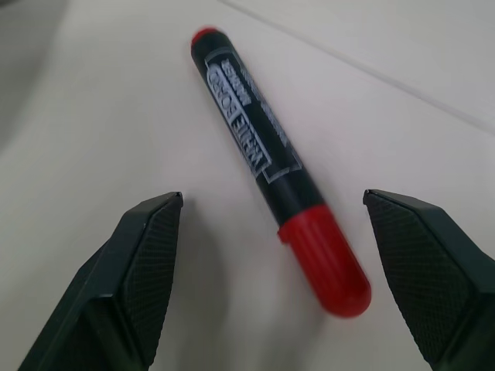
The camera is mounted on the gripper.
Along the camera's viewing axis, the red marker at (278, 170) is 11.0 cm out.
